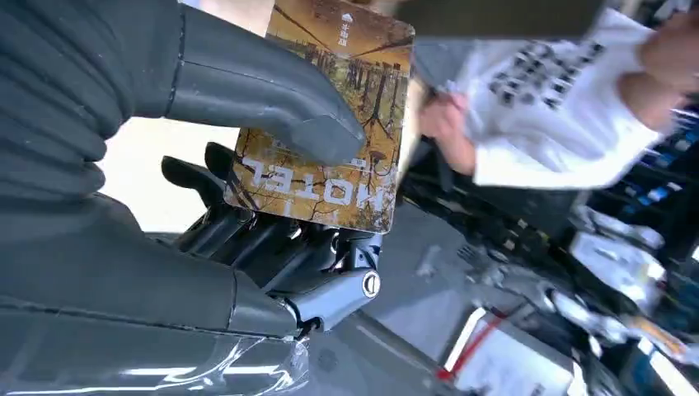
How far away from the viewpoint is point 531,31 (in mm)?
321

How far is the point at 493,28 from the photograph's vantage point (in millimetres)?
350
